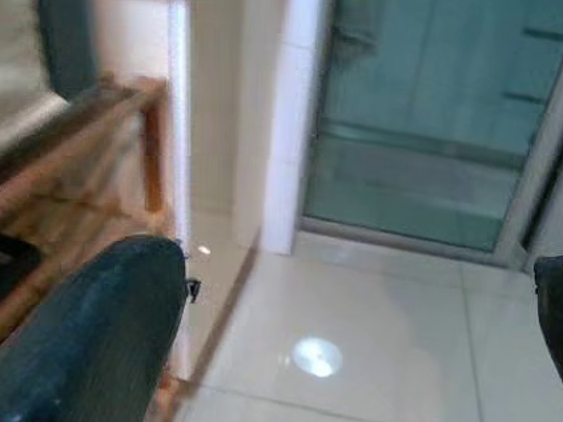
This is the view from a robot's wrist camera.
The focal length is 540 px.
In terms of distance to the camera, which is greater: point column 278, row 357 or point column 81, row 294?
The farther one is point column 278, row 357.
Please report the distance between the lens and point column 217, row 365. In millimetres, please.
1027 millimetres.
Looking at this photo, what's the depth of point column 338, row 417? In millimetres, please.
I'd estimate 946 millimetres.
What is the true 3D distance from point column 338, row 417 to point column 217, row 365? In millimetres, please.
About 247 millimetres, straight-line.
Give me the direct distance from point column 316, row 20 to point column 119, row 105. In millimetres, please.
That's roughly 587 millimetres.
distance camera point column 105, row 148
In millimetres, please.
Its depth is about 623 millimetres.
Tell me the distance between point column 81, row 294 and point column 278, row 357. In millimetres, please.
About 1014 millimetres.
